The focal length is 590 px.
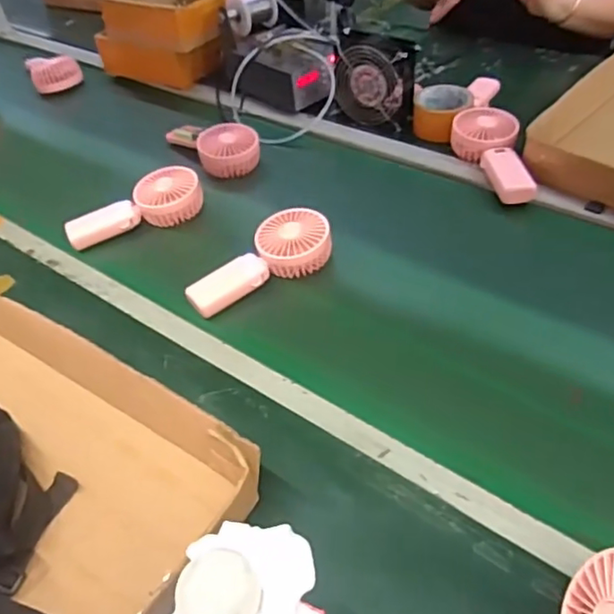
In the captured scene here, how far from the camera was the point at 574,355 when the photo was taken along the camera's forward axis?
0.56m

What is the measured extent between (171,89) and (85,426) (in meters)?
0.73

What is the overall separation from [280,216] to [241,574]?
472mm

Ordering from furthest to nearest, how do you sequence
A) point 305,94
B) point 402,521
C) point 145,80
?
point 145,80
point 305,94
point 402,521

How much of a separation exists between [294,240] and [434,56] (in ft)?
1.89

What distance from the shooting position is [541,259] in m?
0.70

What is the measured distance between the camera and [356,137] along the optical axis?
2.974ft

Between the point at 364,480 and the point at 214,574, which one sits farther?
the point at 364,480

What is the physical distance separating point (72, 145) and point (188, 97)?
0.24 m

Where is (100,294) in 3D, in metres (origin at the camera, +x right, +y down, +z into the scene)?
(-0.244, -0.013, 0.705)

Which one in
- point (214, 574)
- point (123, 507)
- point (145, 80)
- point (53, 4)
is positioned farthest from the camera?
point (53, 4)

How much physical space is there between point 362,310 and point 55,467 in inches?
13.74

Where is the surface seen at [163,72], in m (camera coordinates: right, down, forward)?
(-0.252, -0.410, 1.071)

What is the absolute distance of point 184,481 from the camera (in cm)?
51.0

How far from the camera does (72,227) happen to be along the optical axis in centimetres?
77.8

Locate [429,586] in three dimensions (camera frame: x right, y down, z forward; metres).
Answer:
(0.091, 0.209, 0.427)

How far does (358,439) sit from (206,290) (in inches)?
10.12

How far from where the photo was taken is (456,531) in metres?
0.45

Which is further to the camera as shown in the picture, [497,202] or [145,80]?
[145,80]

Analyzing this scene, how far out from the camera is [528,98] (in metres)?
1.04

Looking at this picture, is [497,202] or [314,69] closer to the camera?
[497,202]

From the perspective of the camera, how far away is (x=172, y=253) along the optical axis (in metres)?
0.78

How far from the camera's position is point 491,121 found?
807 mm
